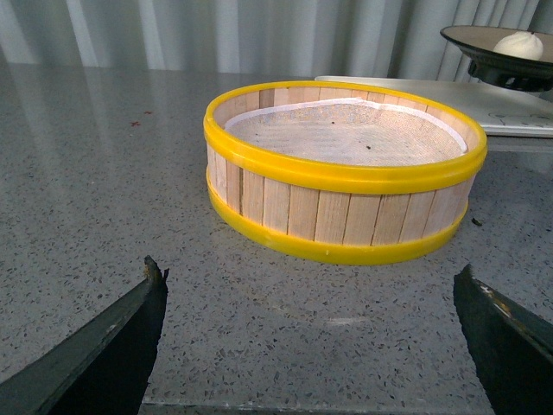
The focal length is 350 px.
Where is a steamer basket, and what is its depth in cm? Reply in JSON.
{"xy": [320, 211], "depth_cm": 20.7}
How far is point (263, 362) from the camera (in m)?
0.163
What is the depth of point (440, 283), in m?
0.214
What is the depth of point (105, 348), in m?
0.069
